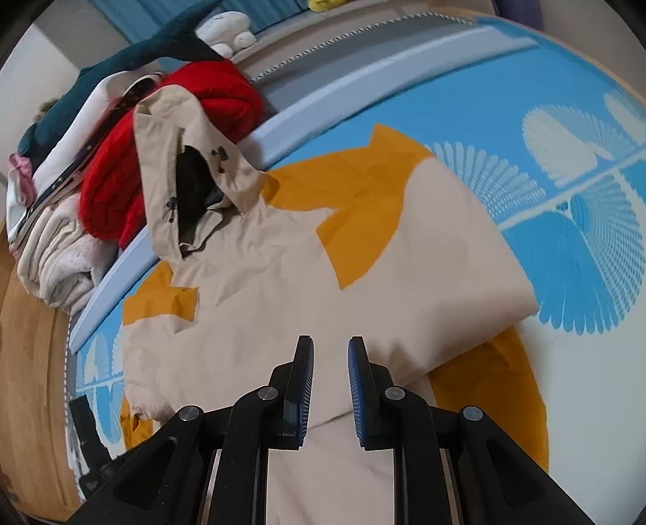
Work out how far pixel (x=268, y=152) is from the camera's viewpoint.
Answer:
Approx. 441 mm
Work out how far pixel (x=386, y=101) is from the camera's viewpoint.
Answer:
Approx. 395 mm
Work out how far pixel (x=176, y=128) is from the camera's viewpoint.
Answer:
Approx. 340 mm
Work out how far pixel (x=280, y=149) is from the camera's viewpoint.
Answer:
Approx. 430 mm
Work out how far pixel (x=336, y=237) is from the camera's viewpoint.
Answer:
Approx. 278 mm
